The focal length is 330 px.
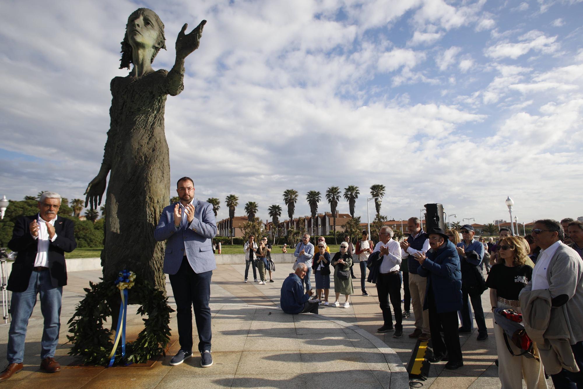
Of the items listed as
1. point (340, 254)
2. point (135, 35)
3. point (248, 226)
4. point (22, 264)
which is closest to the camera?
point (22, 264)

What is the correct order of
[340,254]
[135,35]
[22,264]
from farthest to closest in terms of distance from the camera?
1. [340,254]
2. [135,35]
3. [22,264]

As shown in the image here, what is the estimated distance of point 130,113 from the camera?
4.25 m

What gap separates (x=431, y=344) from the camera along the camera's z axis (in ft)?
14.7

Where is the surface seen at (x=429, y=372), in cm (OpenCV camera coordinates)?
(161, 207, 386)

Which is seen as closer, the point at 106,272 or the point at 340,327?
the point at 106,272

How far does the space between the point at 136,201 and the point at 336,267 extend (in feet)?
16.7

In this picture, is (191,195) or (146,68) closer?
(191,195)

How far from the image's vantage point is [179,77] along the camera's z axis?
4.02m

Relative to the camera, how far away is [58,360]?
366 centimetres

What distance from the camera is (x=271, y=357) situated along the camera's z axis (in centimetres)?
380

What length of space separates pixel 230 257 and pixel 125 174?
19381 mm

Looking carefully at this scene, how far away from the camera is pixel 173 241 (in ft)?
11.7

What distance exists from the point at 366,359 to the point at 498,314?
147 centimetres

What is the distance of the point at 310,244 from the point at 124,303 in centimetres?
585

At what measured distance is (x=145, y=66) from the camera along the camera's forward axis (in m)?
4.57

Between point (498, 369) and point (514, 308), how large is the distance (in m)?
0.65

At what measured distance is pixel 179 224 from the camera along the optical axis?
11.2 feet

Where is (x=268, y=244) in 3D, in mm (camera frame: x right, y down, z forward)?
(-3457, 7574, 50031)

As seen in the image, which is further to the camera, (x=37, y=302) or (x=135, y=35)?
(x=37, y=302)

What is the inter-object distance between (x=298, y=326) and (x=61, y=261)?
3.37 meters

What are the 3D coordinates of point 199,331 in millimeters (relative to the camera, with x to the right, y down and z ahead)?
(-992, 1474, 3562)

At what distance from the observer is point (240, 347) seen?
4109mm
